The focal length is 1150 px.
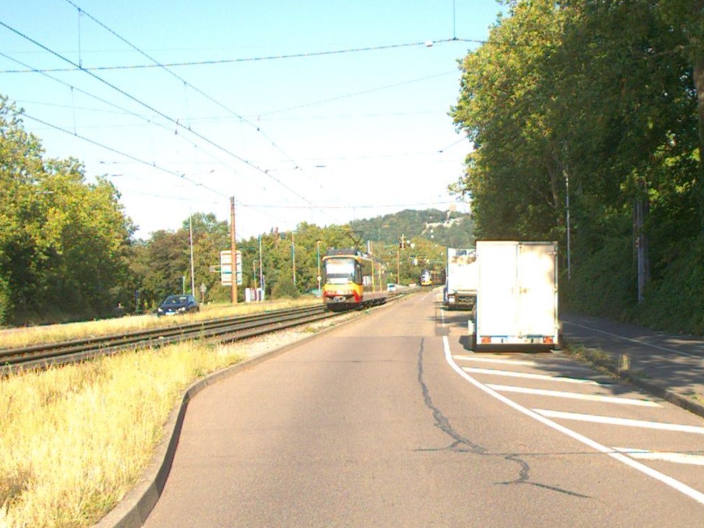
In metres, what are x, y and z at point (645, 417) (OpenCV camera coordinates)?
(3.49, 1.74, 13.39)

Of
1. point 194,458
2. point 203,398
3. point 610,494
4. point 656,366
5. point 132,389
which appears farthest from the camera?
point 656,366

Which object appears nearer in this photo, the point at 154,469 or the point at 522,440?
the point at 154,469

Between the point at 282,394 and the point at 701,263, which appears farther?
the point at 701,263

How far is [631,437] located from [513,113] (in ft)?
170

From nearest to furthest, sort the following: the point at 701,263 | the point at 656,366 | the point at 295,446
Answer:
1. the point at 295,446
2. the point at 656,366
3. the point at 701,263

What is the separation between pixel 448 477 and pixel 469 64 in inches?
1980

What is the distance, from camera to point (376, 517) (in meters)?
7.70

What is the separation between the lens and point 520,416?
1372 cm

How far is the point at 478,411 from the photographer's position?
14.1 metres

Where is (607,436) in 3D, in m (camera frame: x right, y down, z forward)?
(2.62, 1.70, 11.62)

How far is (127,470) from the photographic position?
28.2ft

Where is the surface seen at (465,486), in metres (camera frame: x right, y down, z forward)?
(0.86, 1.61, 8.66)

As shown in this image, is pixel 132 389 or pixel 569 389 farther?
pixel 569 389

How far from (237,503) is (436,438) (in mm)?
3918

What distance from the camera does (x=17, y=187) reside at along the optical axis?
73884 mm

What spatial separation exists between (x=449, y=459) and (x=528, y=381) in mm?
8631

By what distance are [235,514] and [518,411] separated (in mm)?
6918

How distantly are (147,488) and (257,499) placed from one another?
0.82 metres

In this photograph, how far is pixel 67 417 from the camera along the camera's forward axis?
1001 cm

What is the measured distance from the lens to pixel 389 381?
62.1ft

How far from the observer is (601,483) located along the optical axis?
880cm

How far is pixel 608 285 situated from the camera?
44.2m
